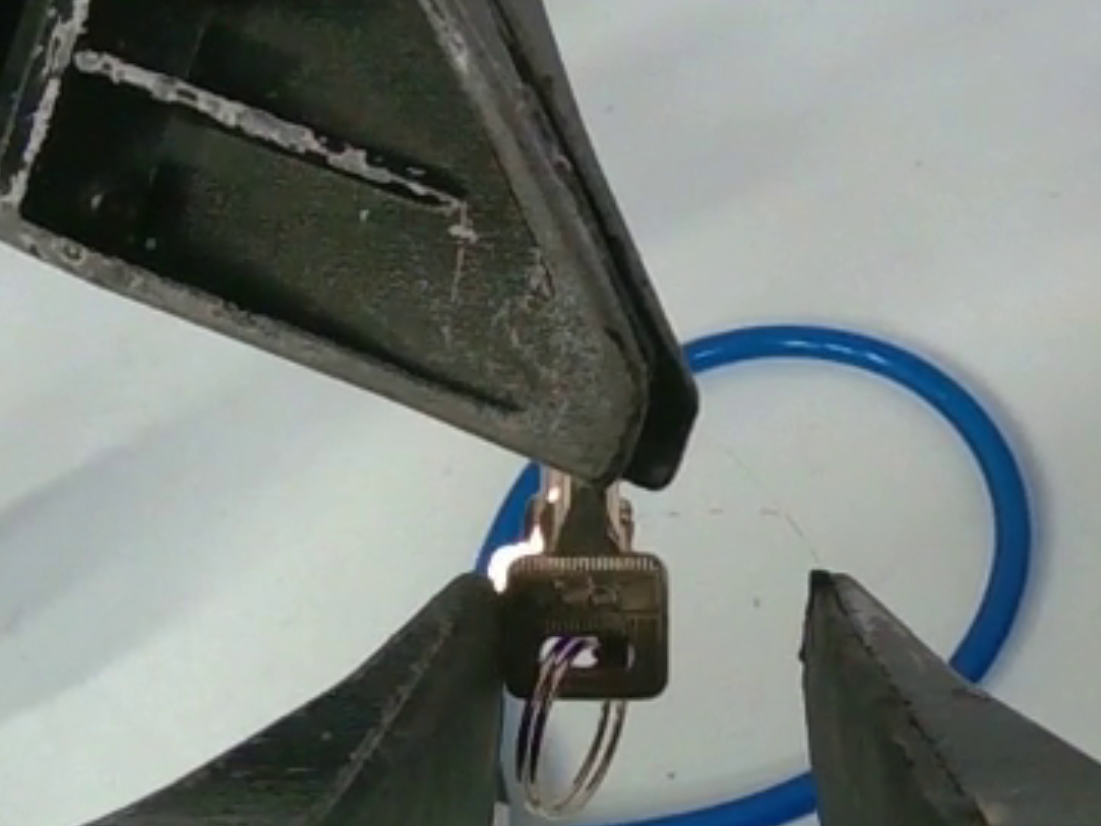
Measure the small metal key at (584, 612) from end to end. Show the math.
Real size ≈ 2.3 cm
Endpoints: (584, 483), (584, 699)
Size in pixels = 699 − 483 = 216 px
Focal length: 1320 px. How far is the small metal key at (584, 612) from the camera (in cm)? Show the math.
Distance from the camera = focal length × real size ÷ size in pixels = 1320 × 2.3 ÷ 216 = 14.1 cm
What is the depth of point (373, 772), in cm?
8.8
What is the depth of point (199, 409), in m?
0.535
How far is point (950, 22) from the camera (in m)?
0.593
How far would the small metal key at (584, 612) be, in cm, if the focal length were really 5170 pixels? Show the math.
Distance from the camera = focal length × real size ÷ size in pixels = 5170 × 2.3 ÷ 216 = 55.1 cm
